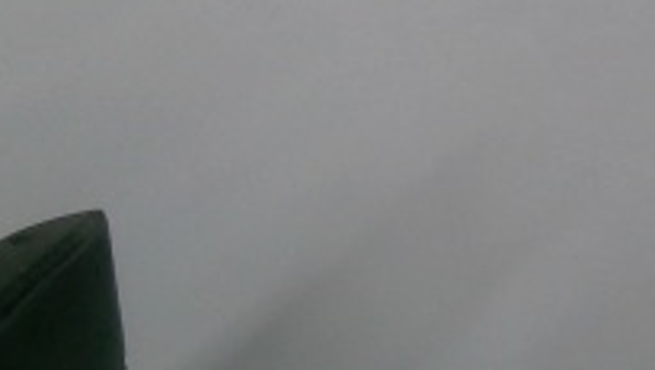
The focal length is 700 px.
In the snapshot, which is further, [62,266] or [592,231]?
[592,231]

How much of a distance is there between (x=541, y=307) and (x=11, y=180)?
4.63 inches

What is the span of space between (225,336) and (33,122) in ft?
0.21

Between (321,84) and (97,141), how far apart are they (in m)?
0.05

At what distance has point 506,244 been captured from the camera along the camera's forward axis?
0.525 ft

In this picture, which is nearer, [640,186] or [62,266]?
[62,266]

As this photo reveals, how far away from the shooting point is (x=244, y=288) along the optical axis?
147 millimetres

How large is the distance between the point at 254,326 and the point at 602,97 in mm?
112

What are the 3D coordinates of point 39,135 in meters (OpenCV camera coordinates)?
(-0.061, -0.011, 0.155)

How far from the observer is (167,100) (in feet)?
0.54

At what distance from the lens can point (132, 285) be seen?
0.14 m

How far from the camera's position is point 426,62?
0.18 meters

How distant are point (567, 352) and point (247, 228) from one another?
0.08 m

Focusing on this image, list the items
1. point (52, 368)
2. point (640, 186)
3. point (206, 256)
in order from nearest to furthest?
point (52, 368) < point (206, 256) < point (640, 186)

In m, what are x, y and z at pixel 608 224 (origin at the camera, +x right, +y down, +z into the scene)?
(0.070, 0.010, 0.167)

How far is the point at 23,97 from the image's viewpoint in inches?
6.24

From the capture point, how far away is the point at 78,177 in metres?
0.15

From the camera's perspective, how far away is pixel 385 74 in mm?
176

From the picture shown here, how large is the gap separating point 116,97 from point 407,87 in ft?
0.23

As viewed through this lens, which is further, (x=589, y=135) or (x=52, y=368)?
(x=589, y=135)

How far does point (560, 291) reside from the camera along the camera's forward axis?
0.16 meters

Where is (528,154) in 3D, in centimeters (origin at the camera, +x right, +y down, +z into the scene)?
(5.1, -0.8, 17.2)

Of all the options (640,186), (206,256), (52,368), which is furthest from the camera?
(640,186)
